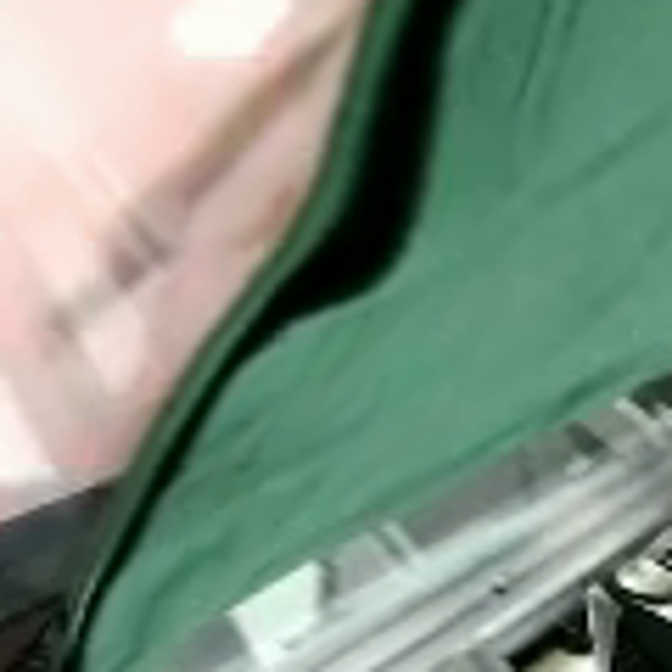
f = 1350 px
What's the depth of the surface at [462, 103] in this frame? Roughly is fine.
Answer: I'd say 25 cm.
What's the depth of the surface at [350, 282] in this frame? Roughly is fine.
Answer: I'd say 27 cm.
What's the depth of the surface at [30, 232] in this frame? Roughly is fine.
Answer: I'd say 20 cm.
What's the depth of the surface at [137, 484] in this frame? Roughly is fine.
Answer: I'd say 27 cm.
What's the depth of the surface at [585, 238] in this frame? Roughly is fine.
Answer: I'd say 33 cm.
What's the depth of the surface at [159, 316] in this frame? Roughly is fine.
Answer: I'd say 24 cm.
